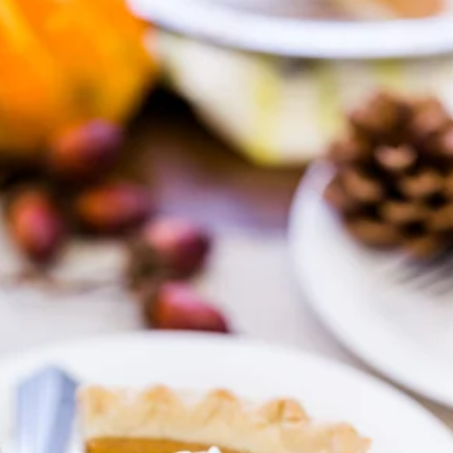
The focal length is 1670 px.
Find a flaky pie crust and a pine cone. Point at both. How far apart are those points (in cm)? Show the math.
Flaky pie crust: at (225, 425), depth ~ 52.2 cm
Pine cone: at (404, 174), depth ~ 64.8 cm
Difference across the image ~ 11.6 cm
Depth difference = 64.8 - 52.2 = 12.6 cm
Straight-line distance = sqrt(difference across the image**2 + depth difference**2) = sqrt(11.6**2 + 12.6**2) = 17.1 cm
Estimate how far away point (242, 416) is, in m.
0.520
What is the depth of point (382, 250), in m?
0.661
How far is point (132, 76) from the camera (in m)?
0.733
